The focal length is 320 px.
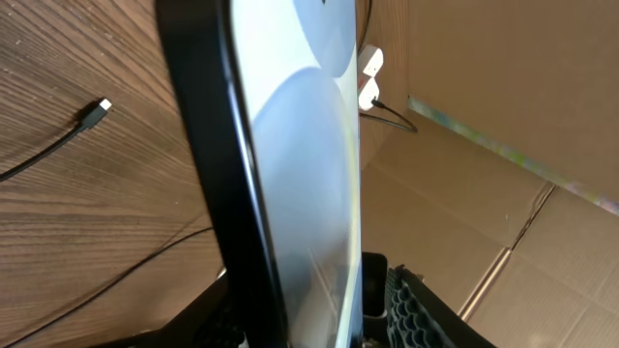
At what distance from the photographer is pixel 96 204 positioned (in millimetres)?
303

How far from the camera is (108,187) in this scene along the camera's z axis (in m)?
0.30

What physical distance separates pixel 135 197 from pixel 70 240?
69mm

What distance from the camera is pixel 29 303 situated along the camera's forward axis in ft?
1.00

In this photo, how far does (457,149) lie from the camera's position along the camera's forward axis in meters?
0.92

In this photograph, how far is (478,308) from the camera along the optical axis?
797mm

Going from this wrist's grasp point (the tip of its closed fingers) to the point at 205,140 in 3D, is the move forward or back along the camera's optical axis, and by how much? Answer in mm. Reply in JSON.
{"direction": "back", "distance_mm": 57}

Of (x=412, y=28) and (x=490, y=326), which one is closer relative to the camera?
(x=412, y=28)

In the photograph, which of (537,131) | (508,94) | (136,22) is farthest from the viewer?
(537,131)

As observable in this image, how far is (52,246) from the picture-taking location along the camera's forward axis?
29.1 centimetres

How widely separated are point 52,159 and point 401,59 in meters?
0.68

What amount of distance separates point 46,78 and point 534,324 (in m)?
1.01

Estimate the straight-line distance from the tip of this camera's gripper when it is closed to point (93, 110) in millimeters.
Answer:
249

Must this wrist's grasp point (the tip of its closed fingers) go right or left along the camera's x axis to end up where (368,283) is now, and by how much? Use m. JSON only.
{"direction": "right", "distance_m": 0.040}

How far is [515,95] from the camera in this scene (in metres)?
0.65

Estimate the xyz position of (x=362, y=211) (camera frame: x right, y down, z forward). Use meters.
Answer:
(0.156, 0.110, 0.948)

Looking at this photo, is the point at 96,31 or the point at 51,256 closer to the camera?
the point at 96,31

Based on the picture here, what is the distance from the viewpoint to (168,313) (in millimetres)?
520

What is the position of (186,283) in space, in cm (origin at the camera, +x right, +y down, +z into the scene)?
(-20.4, 17.9, 51.3)

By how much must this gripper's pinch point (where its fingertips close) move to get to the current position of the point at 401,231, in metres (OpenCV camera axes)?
(0.263, 0.129, 0.804)

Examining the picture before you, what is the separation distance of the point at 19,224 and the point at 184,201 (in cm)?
16.5

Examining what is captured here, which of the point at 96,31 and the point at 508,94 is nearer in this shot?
the point at 96,31

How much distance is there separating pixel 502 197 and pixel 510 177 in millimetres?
62

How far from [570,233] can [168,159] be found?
94.7 cm

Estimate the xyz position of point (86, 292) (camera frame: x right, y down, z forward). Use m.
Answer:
(-0.255, 0.134, 0.355)

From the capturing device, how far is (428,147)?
95.0 cm

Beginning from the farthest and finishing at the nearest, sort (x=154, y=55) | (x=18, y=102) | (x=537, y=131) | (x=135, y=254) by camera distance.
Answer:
(x=537, y=131)
(x=135, y=254)
(x=154, y=55)
(x=18, y=102)
